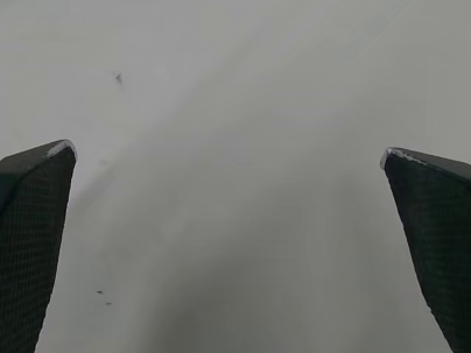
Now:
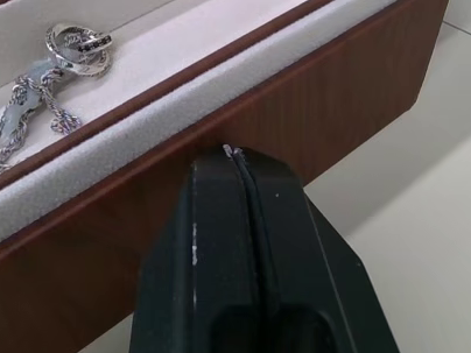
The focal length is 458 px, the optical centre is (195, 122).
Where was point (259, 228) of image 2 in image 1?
on the gripper
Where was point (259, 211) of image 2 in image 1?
on the gripper
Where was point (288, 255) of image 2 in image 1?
on the gripper
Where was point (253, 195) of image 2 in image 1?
on the gripper
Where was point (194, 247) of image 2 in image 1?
on the gripper
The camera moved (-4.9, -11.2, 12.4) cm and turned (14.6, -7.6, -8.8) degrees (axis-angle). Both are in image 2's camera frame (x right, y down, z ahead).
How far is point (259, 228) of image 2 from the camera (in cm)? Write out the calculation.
In image 1: it moves with the camera, so can't triangulate
Estimated depth ≈ 6.6 cm
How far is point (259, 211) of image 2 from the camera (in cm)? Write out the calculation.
In image 1: it moves with the camera, so can't triangulate
Estimated depth ≈ 7.0 cm
